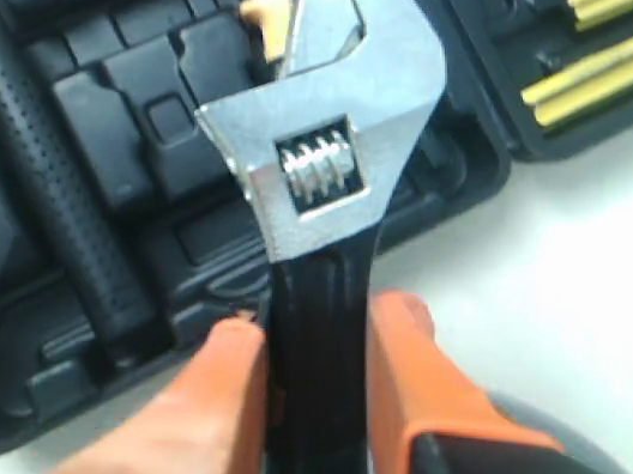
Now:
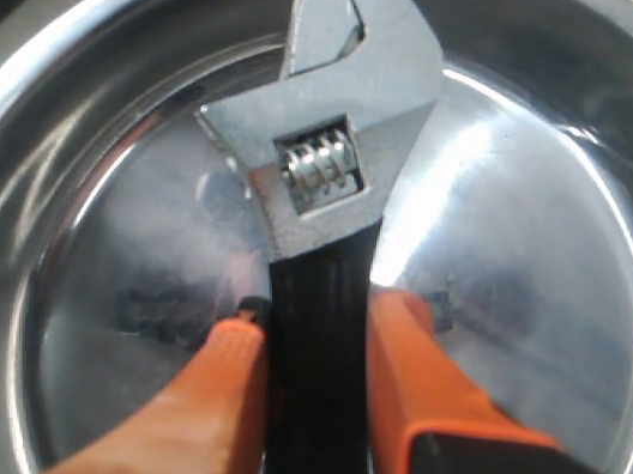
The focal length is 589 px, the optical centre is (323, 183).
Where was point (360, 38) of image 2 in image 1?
moved
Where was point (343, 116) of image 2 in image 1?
moved
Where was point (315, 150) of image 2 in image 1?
moved
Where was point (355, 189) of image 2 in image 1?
moved
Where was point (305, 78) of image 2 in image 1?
moved
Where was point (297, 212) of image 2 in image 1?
moved
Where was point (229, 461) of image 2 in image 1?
on the gripper
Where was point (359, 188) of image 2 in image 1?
moved
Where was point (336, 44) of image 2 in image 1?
moved
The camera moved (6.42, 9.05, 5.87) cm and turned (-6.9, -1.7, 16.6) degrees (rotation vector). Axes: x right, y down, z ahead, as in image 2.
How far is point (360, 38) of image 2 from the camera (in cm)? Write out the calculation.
In image 1: it moved, so can't triangulate
Estimated depth: about 11.3 cm
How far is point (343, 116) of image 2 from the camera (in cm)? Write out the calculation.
In image 1: it moved, so can't triangulate
Estimated depth: about 10.9 cm
